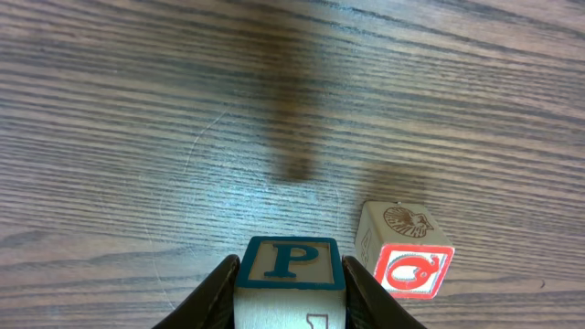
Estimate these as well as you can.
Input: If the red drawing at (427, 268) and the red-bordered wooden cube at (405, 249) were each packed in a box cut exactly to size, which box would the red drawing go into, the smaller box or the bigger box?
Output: The smaller box.
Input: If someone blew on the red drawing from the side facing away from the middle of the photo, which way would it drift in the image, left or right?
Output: Left.
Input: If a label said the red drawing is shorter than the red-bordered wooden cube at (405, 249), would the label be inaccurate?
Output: No.
